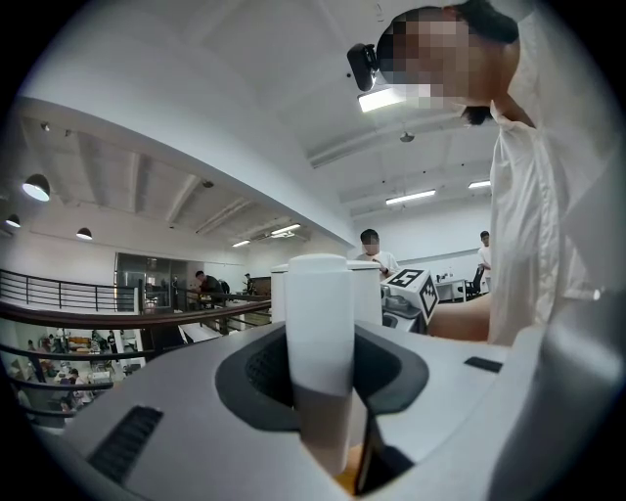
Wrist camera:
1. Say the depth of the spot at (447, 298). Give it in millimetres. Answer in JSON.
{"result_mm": 3385}
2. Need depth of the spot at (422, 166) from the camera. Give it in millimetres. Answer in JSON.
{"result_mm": 2746}
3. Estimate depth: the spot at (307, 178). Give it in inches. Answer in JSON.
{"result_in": 100.3}
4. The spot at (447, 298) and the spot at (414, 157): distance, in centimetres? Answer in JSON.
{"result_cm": 398.8}
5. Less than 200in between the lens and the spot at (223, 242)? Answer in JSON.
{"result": false}
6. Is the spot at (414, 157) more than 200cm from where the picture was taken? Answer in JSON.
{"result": true}
